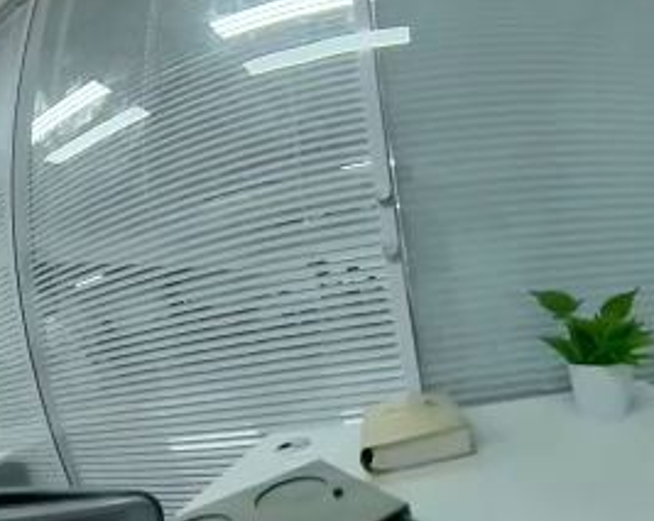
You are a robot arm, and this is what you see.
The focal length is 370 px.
Which is closer to where the photo was taken from, the surface at column 380, row 456 or the surface at column 258, row 328?
The surface at column 380, row 456.
Estimate how far from the lens the surface at column 623, row 37 is.
547 mm.
The surface at column 420, row 409 and the surface at column 265, row 143: which is further from the camera?
The surface at column 265, row 143.
Report the depth value at the surface at column 593, row 152.
552 mm.
Please tell me the depth of the surface at column 307, row 86 as seen from the camera.
720 mm.
